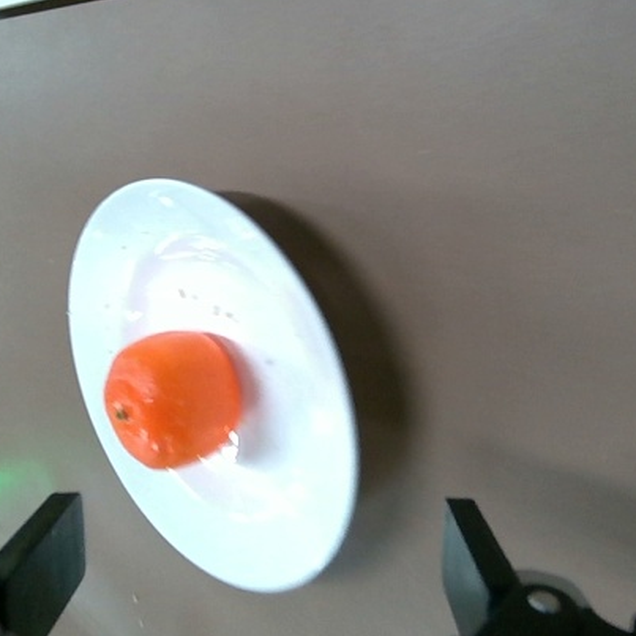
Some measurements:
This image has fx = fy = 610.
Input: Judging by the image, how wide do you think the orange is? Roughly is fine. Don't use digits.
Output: three inches
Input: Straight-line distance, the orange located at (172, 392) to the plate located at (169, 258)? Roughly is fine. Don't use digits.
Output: three inches
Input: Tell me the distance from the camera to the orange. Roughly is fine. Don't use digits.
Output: twelve inches
